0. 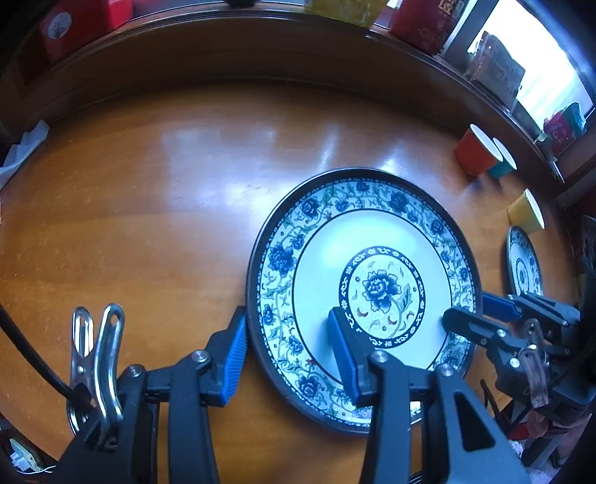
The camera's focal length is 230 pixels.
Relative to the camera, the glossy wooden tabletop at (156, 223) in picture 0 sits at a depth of 5 inches.
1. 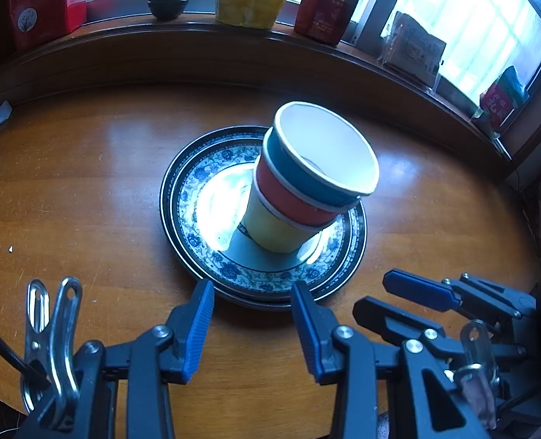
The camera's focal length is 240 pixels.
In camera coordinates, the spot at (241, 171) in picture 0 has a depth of 6 inches.
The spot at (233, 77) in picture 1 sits 11 inches from the camera.
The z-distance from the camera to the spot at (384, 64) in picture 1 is 13 inches.
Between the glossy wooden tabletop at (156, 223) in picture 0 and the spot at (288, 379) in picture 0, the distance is 5 inches.
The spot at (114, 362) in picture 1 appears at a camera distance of 2 inches.
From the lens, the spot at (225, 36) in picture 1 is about 9 inches away.
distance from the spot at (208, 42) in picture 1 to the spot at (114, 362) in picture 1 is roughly 12 inches
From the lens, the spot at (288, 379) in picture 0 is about 4 inches away.
